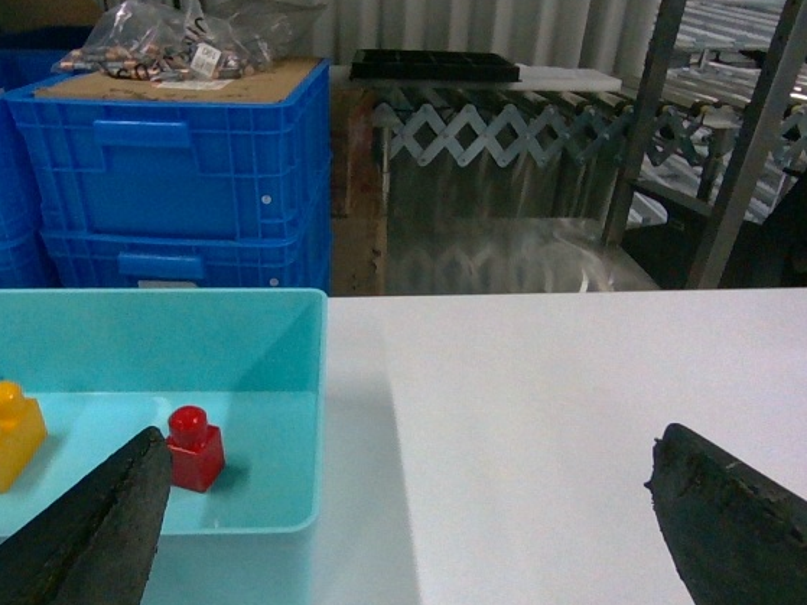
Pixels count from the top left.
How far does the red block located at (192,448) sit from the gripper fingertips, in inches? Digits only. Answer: 13
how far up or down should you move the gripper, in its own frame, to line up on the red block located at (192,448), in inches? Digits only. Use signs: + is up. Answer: -8
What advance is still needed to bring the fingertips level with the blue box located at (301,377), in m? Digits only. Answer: 0.32
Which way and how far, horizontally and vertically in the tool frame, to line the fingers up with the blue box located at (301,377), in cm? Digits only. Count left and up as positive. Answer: (6, -23)
